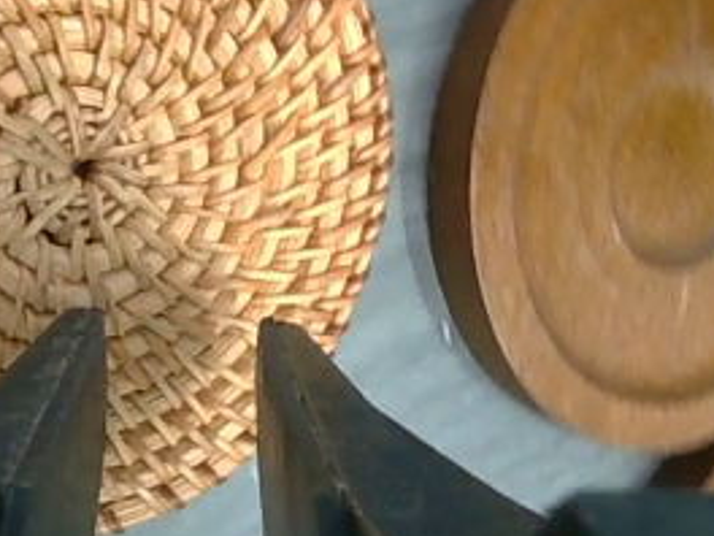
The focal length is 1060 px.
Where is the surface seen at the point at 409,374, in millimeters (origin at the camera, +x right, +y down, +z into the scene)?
(9, 18, 190)

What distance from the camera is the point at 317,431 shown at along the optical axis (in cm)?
10.0

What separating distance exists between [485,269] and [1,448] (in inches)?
4.18

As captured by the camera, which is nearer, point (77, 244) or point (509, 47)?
point (77, 244)

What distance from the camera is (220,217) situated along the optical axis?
0.486 ft

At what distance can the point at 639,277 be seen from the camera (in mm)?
206

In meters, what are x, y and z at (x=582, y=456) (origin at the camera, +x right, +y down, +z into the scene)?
(0.043, 0.036, 0.218)

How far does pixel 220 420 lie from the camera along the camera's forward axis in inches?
6.11

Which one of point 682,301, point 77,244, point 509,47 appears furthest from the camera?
point 682,301

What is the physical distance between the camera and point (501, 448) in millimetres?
206

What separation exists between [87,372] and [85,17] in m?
0.04

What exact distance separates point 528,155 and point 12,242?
3.54 inches

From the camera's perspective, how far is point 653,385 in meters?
0.21

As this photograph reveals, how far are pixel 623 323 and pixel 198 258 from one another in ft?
0.30

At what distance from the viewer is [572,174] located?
7.53 inches

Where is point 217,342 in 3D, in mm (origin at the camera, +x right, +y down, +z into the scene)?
(-20, 11, 152)

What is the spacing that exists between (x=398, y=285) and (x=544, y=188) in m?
0.03

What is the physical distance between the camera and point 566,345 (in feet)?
0.64

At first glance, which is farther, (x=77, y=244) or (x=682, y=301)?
(x=682, y=301)

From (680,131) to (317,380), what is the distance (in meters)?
0.12

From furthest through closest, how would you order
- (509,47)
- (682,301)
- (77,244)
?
(682,301), (509,47), (77,244)

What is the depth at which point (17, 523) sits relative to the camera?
0.07 meters
